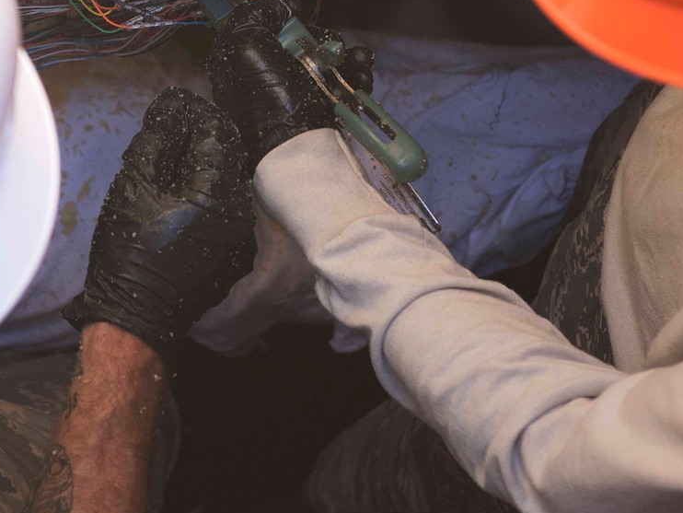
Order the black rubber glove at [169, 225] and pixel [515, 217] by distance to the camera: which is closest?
black rubber glove at [169, 225]
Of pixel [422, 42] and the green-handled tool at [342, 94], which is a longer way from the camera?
pixel [422, 42]
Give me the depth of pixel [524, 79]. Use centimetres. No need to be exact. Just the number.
103
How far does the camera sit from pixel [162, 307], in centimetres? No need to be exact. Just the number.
83
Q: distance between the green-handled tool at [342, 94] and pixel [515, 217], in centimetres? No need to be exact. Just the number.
23
